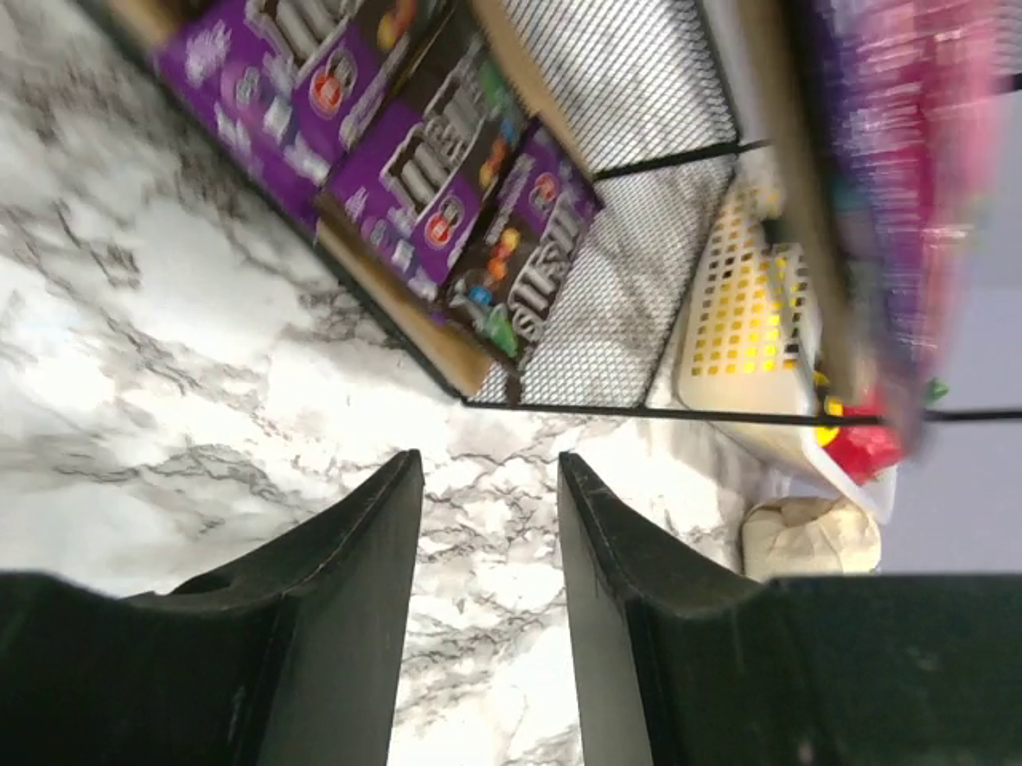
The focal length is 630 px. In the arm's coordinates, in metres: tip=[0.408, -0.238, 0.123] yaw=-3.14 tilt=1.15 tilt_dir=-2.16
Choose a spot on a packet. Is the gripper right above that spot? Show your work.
Packet: pixel (508, 275)
Spot straight below the gripper: (255, 441)
Gap right in the image ≈ 0.092 m
Gap up in the image ≈ 0.065 m
Image right, in the arm's axes = (cos(yaw), sin(yaw)) = (cos(-3.14), sin(-3.14)) = (-1.000, -0.002)
Image up, in the arm's axes = (-sin(yaw), cos(yaw)) = (0.002, -1.000)
Move = gap right * image right + gap up * image up = 0.092 * (-1.000, -0.002) + 0.065 * (0.002, -1.000) = (-0.092, -0.065) m
New position = tip + move = (0.408, -0.238) + (-0.092, -0.065) = (0.316, -0.303) m
Distance to move = sqrt((-0.092)^2 + (-0.065)^2) = 0.113 m
Lined up (within 0.02 m)? 0.113 >= 0.02, so no
